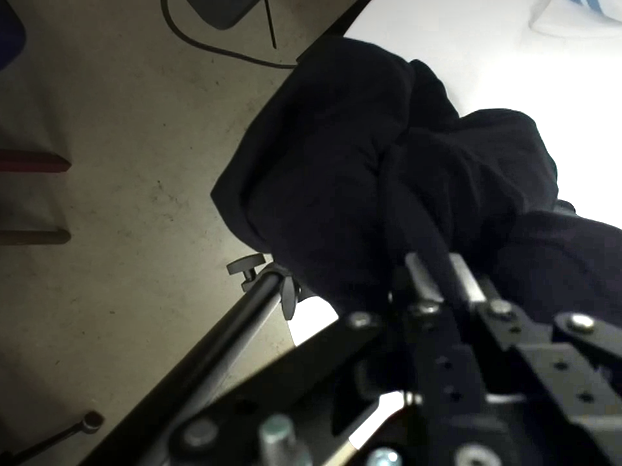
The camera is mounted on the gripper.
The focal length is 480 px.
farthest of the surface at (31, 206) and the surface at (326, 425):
the surface at (31, 206)
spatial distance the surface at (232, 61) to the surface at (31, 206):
2.8ft
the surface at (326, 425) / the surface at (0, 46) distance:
5.9ft
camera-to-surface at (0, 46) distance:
5.0ft
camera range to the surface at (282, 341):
5.2ft
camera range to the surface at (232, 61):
4.6ft
